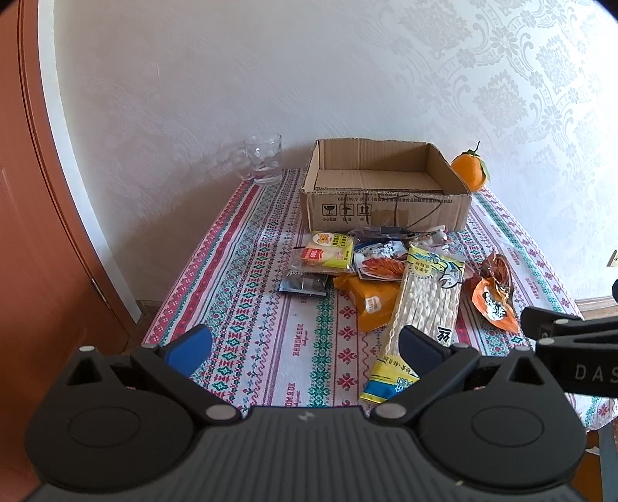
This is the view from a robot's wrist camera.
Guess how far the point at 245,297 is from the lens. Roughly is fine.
Maybe 13 in.
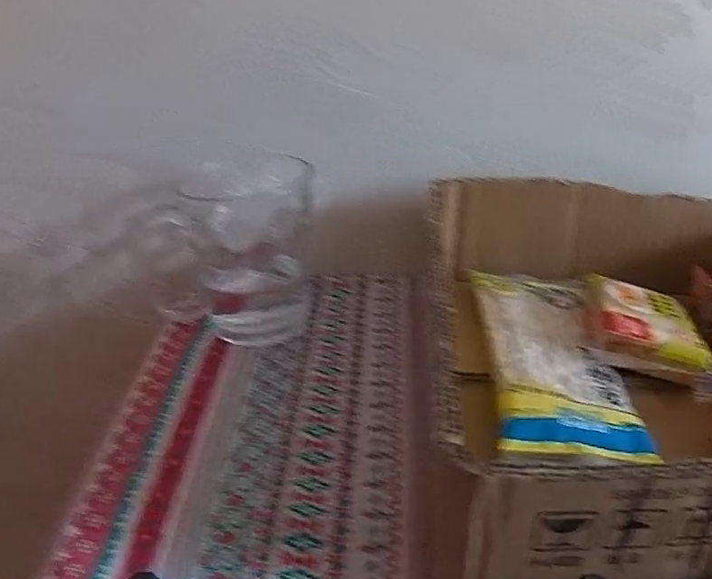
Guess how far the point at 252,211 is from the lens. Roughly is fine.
Maybe 14 in.
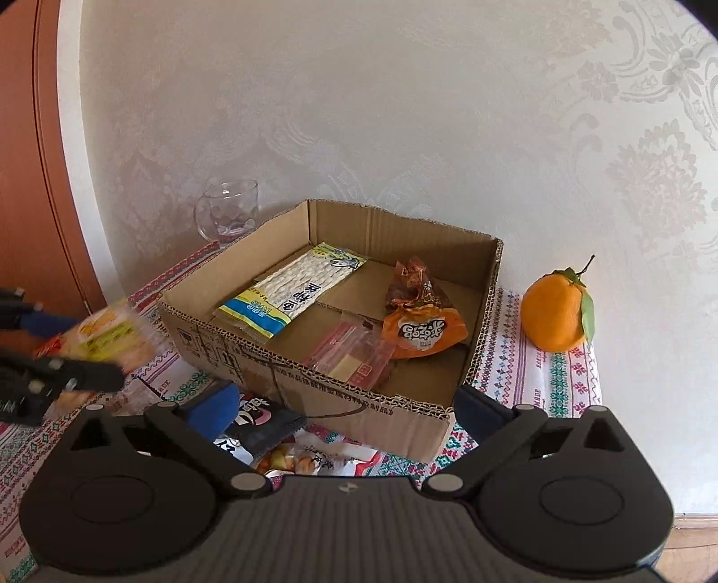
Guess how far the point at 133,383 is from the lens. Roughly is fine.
Maybe 11 in.
